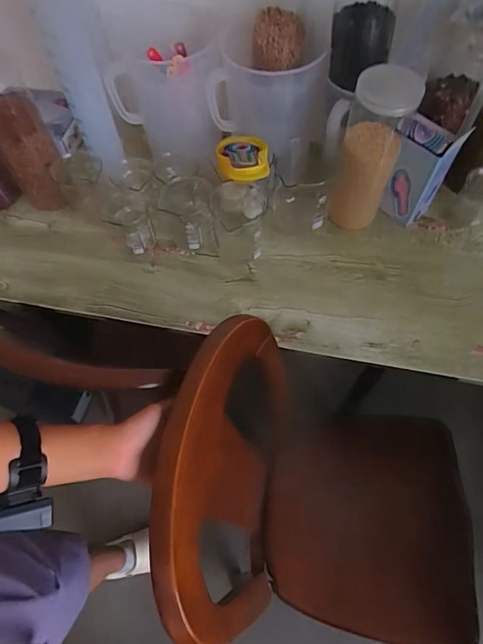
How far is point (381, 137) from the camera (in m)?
0.70
